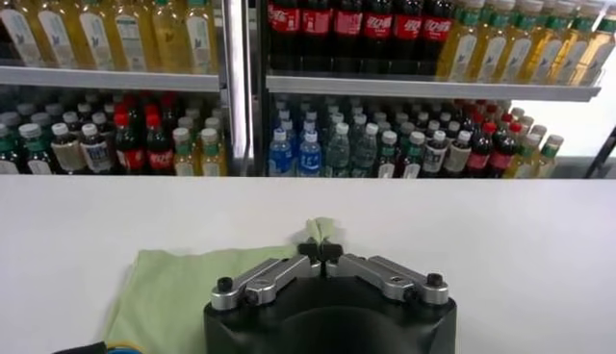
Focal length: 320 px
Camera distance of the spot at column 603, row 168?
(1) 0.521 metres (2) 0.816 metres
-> (2) 0.816 metres
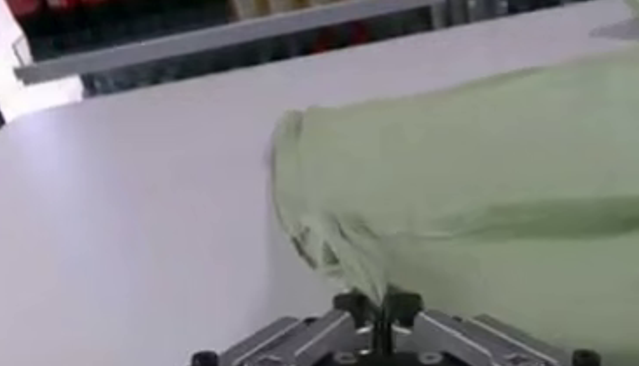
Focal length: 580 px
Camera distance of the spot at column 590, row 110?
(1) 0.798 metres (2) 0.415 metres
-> (2) 0.415 metres
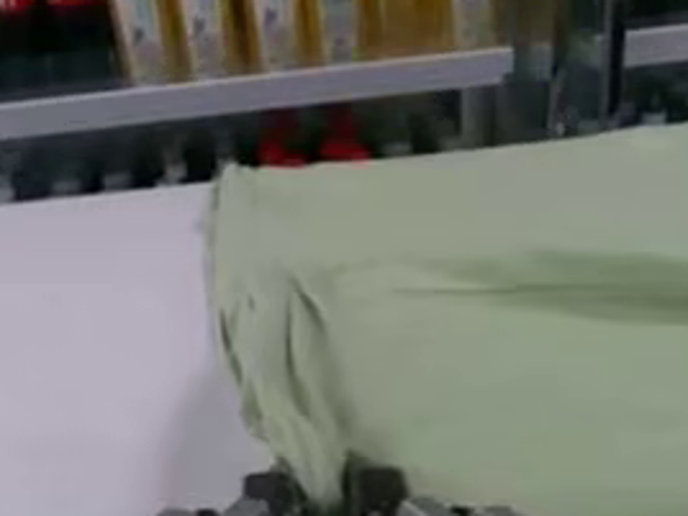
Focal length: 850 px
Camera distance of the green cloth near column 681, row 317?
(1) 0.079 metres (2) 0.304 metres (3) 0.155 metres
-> (2) 0.304 metres
